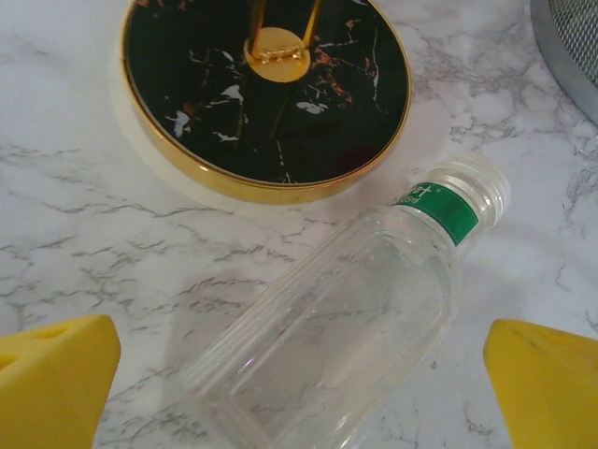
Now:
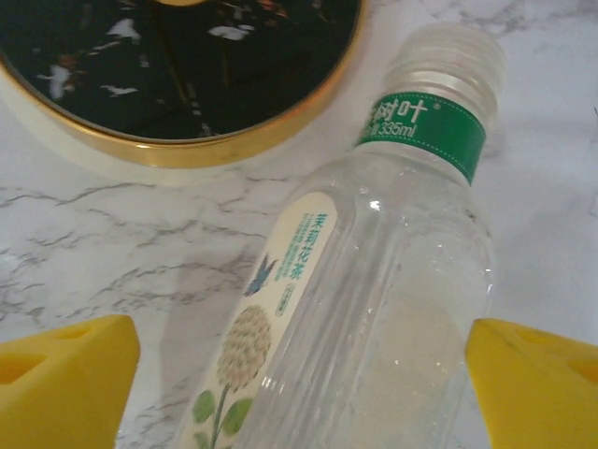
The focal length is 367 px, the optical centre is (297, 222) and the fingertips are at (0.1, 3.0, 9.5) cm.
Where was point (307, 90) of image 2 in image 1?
[363, 162]
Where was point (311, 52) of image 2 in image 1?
[366, 133]
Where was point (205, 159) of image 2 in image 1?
[274, 198]
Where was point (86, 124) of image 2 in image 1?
[196, 158]
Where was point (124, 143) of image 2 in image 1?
[222, 177]
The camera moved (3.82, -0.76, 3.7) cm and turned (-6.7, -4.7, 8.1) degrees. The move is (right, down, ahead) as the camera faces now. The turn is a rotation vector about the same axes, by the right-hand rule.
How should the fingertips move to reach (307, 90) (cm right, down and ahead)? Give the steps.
Match in image 1: (363, 162)
Lens distortion: small
Corrected for the turn = (363, 162) rotated by (6.7, 4.7, -8.1) degrees = (384, 104)
Parallax in x = 384 − 307 = 77 px
Pixels from centre = 384 − 297 = 87 px
Depth = (focal length × move right − pixels from centre × move ahead) ÷ parallax = (367 × 3.82 − 87 × 3.7) ÷ 77 = (1401.94 − 321.9) ÷ 77 = 1080.04 ÷ 77 = 14.0 cm
Right of the camera = (x − centre x) × depth ÷ focal length = (307 − 297) × 14.0 ÷ 367 = 0.4 cm
Down from the camera = (y − centre y) × depth ÷ focal length = (90 − 222) × 14.0 ÷ 367 = -5.0 cm
From the fingertips = (right, down, depth) − fingertips = (0.4, -5.0, 14.0) − (0.1, 3.0, 9.5) = (0.3, -8.0, 4.5) cm
Between the fingers? no
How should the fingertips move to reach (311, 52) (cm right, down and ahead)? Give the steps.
Match in image 1: (366, 133)
Lens distortion: small
Corrected for the turn = (366, 133) rotated by (6.7, 4.7, -8.1) degrees = (384, 72)
Parallax in x = 384 − 311 = 73 px
Pixels from centre = 384 − 297 = 87 px
Depth = (focal length × move right − pixels from centre × move ahead) ÷ parallax = (367 × 3.82 − 87 × 3.7) ÷ 73 = (1401.94 − 321.9) ÷ 73 = 1080.04 ÷ 73 = 14.8 cm
Right of the camera = (x − centre x) × depth ÷ focal length = (311 − 297) × 14.8 ÷ 367 = 0.6 cm
Down from the camera = (y − centre y) × depth ÷ focal length = (52 − 222) × 14.8 ÷ 367 = -6.9 cm
From the fingertips = (right, down, depth) − fingertips = (0.6, -6.9, 14.8) − (0.1, 3.0, 9.5) = (0.5, -9.9, 5.3) cm
Between the fingers? no
